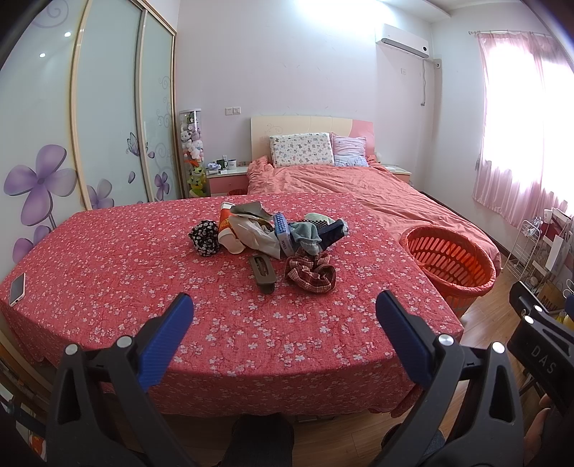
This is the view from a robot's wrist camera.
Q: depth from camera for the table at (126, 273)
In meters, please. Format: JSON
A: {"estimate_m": 0.33}
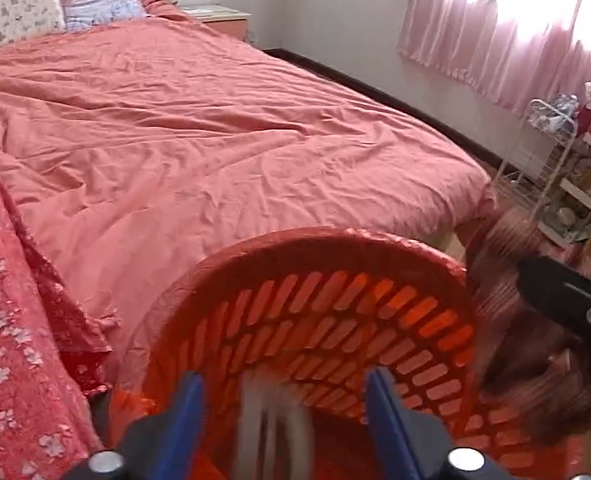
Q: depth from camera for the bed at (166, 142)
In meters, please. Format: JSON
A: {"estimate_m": 0.85}
